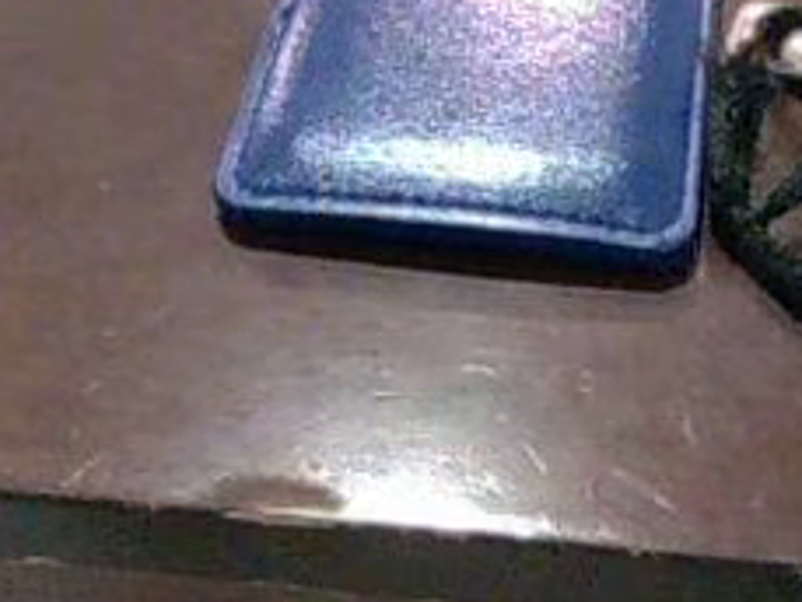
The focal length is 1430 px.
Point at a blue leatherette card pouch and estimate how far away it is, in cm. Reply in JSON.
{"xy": [481, 71], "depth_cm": 21.6}
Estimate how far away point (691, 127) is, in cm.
21.1
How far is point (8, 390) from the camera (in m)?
0.191
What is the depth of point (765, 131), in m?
0.224
